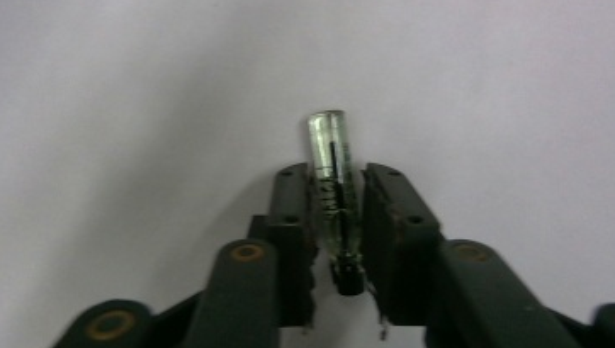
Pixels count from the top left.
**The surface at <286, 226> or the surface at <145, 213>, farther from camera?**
the surface at <145, 213>

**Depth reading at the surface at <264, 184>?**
112 millimetres

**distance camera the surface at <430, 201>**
112 millimetres

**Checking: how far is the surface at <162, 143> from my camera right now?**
111 millimetres

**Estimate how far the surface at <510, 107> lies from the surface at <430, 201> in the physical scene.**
36 millimetres

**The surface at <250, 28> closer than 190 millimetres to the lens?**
yep

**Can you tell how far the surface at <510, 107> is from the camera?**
110 millimetres

